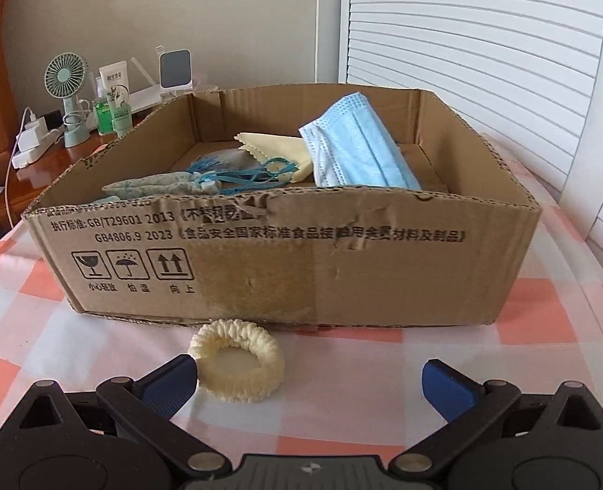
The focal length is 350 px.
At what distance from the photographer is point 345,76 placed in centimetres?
88.3

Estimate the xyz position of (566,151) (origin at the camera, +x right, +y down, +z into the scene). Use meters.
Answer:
(0.305, -0.118, 0.314)

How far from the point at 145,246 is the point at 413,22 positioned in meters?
0.63

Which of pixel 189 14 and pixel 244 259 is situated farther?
pixel 189 14

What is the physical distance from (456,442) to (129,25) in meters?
0.99

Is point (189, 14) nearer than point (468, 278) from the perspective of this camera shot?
No

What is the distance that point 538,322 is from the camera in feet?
0.57

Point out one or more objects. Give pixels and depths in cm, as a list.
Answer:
- yellow cloth (275, 149): 28.0 cm
- cream scrunchie (238, 363): 15.1 cm
- blue face mask (355, 144): 20.5 cm
- cardboard box (275, 266): 15.2 cm

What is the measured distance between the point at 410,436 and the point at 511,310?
0.10 metres

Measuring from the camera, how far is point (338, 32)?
0.84 m

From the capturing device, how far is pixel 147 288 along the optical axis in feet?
0.55

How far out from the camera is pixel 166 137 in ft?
1.00

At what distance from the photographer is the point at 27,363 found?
160 mm

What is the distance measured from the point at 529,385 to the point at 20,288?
0.35m

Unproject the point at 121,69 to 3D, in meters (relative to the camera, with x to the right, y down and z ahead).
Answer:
(-0.337, -0.338, 0.542)

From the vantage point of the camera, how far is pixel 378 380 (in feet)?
0.51

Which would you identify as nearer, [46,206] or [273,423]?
[273,423]

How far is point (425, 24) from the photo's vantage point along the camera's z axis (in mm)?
505
